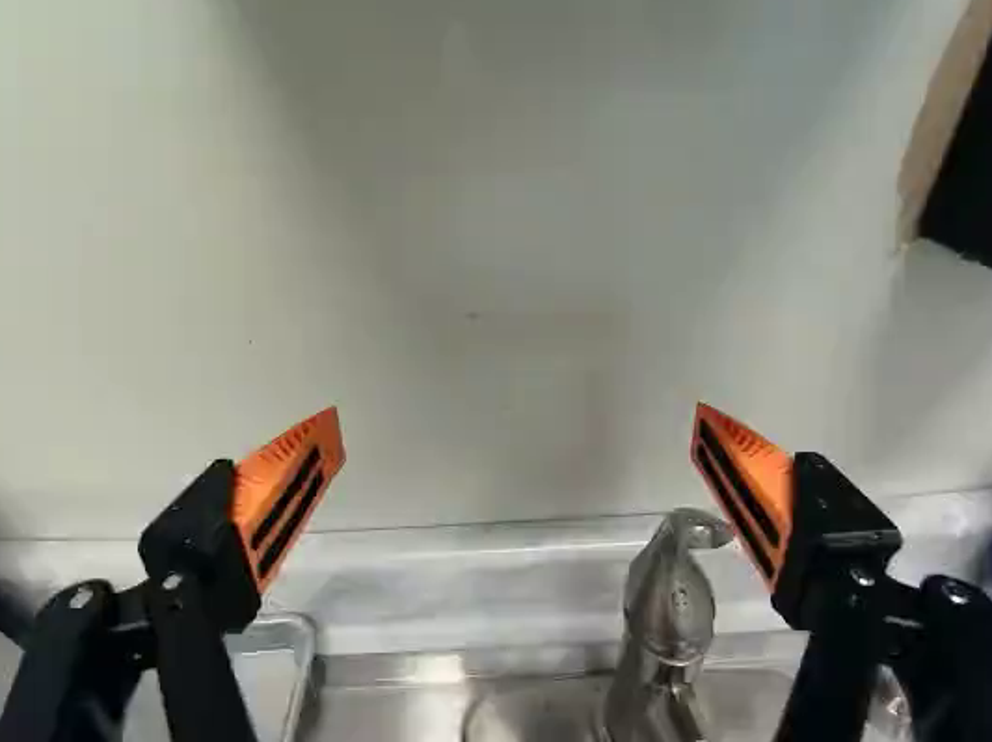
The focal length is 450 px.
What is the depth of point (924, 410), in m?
0.327
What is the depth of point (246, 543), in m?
0.119
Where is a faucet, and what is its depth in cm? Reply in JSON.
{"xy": [650, 705], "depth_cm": 24.6}
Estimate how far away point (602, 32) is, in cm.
19.1
